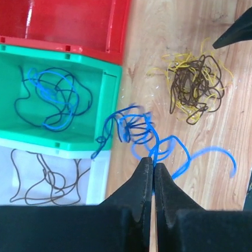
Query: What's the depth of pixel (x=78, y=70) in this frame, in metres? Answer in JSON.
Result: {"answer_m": 0.396}
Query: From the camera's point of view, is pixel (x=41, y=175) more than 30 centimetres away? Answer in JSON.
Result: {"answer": true}
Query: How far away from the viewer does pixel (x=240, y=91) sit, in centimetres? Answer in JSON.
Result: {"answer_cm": 34.7}
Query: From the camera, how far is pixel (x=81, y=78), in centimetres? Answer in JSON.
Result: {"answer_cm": 39.8}
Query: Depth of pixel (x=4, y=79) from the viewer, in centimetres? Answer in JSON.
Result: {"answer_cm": 38.6}
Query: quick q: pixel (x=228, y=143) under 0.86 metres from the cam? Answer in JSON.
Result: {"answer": true}
